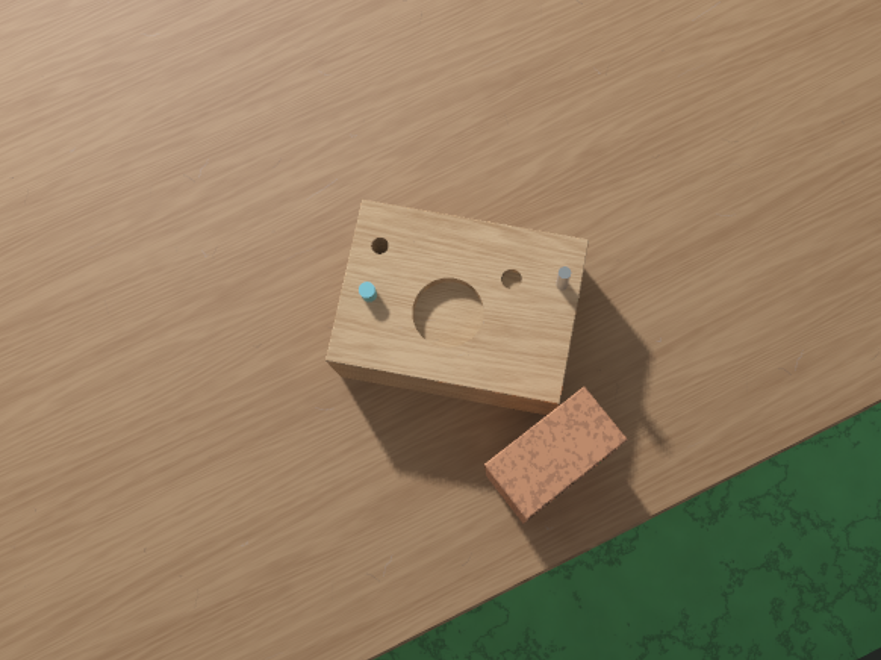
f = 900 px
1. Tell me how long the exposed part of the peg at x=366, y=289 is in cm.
1.1
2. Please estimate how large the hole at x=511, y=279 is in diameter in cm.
1.4
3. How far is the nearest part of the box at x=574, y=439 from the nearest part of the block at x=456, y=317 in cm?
0.4
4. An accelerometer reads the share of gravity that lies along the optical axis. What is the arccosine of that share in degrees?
14
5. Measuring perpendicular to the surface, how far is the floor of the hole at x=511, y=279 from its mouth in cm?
0.6
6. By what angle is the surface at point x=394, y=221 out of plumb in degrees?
90
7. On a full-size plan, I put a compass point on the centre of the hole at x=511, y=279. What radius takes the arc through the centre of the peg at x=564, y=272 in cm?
3.4
